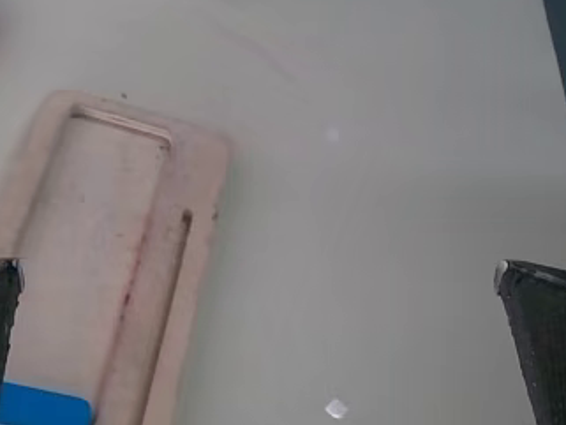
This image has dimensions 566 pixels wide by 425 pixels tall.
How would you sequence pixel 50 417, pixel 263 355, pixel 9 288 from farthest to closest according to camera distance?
pixel 263 355, pixel 50 417, pixel 9 288

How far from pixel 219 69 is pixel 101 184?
2.46 inches

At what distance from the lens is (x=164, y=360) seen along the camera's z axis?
0.173 meters

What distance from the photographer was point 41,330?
0.165m

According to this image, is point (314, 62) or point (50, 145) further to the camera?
point (314, 62)

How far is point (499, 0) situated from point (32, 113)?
198 mm

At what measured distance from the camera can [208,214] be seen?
201 mm

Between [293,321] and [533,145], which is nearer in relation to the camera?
[293,321]

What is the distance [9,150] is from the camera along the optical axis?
19.2cm

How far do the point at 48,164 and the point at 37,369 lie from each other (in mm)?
61

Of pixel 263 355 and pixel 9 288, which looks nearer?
pixel 9 288

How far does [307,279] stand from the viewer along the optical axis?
0.659 ft

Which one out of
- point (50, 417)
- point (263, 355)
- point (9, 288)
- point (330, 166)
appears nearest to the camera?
point (9, 288)

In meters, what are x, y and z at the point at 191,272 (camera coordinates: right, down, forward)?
(-0.025, 0.016, 0.189)

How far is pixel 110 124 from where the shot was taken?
0.674 feet

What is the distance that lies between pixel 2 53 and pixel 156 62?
48 millimetres

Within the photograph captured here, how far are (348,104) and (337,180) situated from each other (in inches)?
1.28

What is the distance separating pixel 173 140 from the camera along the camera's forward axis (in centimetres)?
21.0

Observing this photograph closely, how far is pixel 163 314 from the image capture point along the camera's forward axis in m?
0.179

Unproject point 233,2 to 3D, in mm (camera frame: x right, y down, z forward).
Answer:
(-18, -75, 250)

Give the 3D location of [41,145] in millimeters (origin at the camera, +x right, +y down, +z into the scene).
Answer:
(-69, -19, 194)

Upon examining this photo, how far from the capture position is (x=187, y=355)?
0.582ft

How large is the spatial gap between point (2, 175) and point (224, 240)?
0.065m
